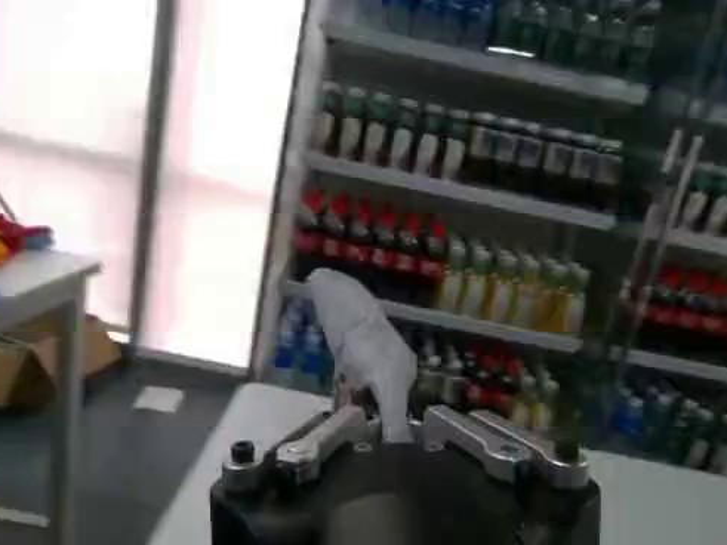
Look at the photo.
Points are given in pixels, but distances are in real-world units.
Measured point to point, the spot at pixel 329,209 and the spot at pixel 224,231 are 0.70 m apart.
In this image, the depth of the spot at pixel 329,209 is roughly 1.40 m.
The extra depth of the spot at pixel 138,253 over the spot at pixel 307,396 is 1.29 m.
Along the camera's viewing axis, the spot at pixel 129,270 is 2.00 m out.
